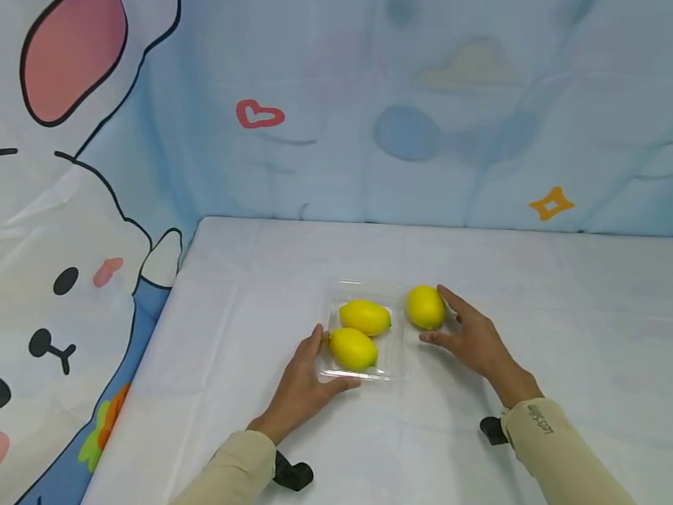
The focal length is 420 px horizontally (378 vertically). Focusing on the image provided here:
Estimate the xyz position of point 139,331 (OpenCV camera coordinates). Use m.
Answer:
(-0.302, 0.134, 0.623)

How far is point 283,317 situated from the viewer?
2.256 ft

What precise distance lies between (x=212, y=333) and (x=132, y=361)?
0.128m

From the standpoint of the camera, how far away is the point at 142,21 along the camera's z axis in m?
0.500

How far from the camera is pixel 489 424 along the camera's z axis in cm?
53.9

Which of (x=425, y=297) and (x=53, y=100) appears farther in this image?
(x=425, y=297)

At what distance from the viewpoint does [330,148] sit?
66.6 centimetres

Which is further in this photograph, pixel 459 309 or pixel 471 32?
pixel 459 309

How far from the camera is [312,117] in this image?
24.32 inches

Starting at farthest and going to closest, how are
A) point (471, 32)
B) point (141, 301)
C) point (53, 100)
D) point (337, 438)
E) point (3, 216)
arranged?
point (141, 301) > point (337, 438) > point (471, 32) > point (53, 100) > point (3, 216)

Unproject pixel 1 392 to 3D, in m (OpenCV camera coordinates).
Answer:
(-0.313, 0.146, 0.365)

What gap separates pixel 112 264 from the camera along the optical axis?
56.0cm

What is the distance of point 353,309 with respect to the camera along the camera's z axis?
633 mm

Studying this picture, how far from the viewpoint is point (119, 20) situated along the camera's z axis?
1.537 ft

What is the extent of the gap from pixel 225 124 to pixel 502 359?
525mm

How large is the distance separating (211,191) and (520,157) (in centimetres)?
51.6

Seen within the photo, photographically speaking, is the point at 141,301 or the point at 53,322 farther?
the point at 141,301

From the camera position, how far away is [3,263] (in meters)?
0.369

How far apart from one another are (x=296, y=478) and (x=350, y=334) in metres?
0.217

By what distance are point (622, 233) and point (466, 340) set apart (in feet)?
1.468

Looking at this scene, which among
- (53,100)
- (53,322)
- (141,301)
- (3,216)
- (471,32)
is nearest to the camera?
(3,216)

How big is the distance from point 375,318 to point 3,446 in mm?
461

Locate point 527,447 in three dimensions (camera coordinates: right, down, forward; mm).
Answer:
(192, 219, 449)
